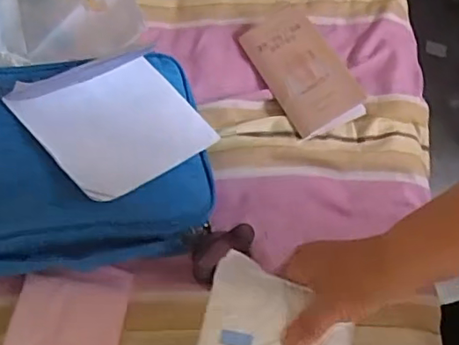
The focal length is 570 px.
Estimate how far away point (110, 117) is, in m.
0.52
